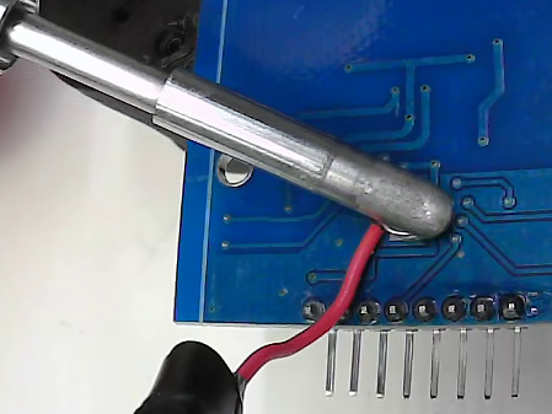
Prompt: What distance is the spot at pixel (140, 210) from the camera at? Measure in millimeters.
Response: Estimated at 271 millimeters.

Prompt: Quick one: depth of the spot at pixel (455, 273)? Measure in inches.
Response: The camera is 5.7 inches from the spot at pixel (455, 273).

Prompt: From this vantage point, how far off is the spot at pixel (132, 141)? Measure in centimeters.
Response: Its depth is about 28.0 centimeters.

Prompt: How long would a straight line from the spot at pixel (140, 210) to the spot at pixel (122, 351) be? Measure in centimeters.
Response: The distance is about 4.6 centimeters.

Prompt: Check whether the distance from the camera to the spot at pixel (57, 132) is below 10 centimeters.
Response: No

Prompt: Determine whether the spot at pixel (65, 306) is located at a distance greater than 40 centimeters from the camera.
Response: No

